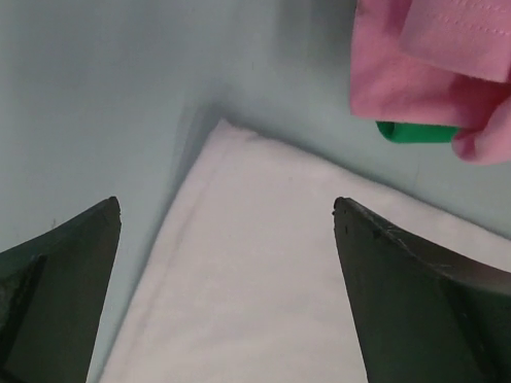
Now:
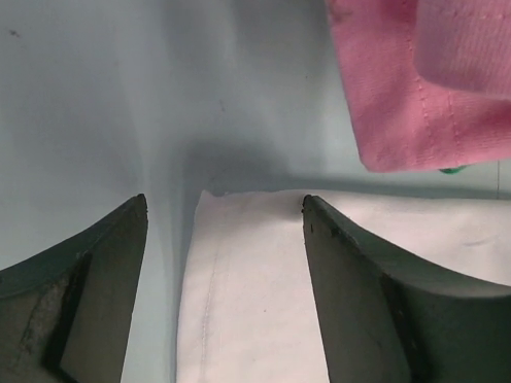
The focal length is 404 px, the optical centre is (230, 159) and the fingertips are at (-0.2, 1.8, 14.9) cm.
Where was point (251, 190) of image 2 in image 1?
[254, 131]
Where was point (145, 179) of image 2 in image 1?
[176, 109]
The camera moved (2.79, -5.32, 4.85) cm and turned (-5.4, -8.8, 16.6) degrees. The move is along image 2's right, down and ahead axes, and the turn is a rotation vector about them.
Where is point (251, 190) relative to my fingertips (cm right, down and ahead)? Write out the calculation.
In image 1: (254, 131)
Lens distortion: small
Without the rotation = (254, 131) rotated by (5.4, 8.8, -16.6) degrees = (302, 77)
Parallax in y = 77 − 190 = -113 px
Pixels from centre = 77 − 159 = -82 px
Depth = (focal length × move down − pixels from centre × move ahead) ÷ parallax = (404 × (-5.32) − (-82) × 4.85) ÷ (-113) = (-2149.28 − (-397.7)) ÷ (-113) = -1751.58 ÷ (-113) = 15.5 cm
Right of the camera = (x − centre x) × depth ÷ focal length = (251 − 230) × 15.5 ÷ 404 = 0.8 cm
Down from the camera = (y − centre y) × depth ÷ focal length = (190 − 159) × 15.5 ÷ 404 = 1.2 cm
Offset = (right, down, depth) − fingertips = (0.8, 1.2, 15.5) − (-0.2, 1.8, 14.9) = (1.0, -0.6, 0.6) cm
Is that point where the fingertips would close? maybe
